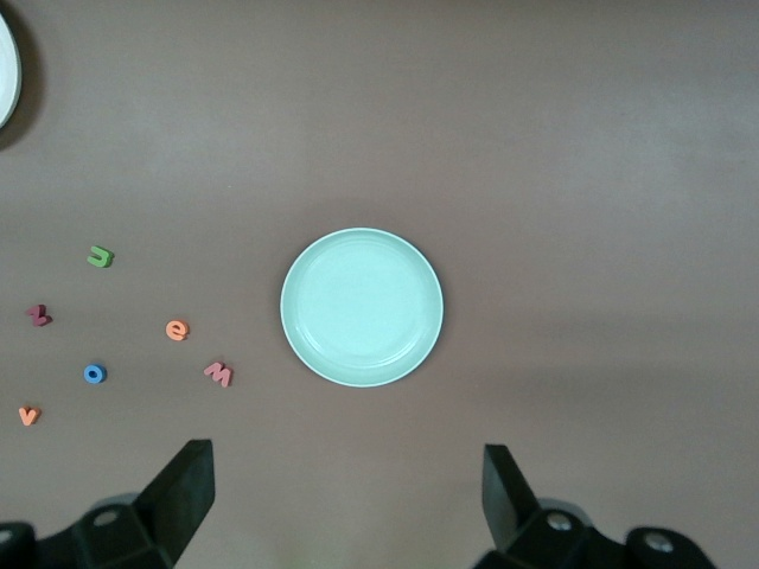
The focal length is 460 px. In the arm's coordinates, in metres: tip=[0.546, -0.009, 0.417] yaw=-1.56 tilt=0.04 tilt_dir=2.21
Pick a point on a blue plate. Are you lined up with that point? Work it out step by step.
Blue plate: at (362, 295)
Spot straight below the gripper: (382, 287)
Offset right in the picture ≈ -0.026 m
Offset up in the picture ≈ -0.011 m
Picture right, in the arm's axes = (cos(yaw), sin(yaw)) = (cos(-1.56), sin(-1.56)) = (0.011, -1.000)
Picture up, in the arm's axes = (-sin(yaw), cos(yaw)) = (1.000, 0.011)
Move = offset right × picture right + offset up × picture up = -0.026 × (0.011, -1.000) + (-0.011) × (1.000, 0.011) = (-0.011, 0.026) m
Target = tip + move = (0.546, -0.009) + (-0.011, 0.026) = (0.535, 0.017) m
Length of the move = √((-0.011)² + 0.026²) = 0.028 m
Lined up (within 0.02 m)? 0.028 ≥ 0.02, so no
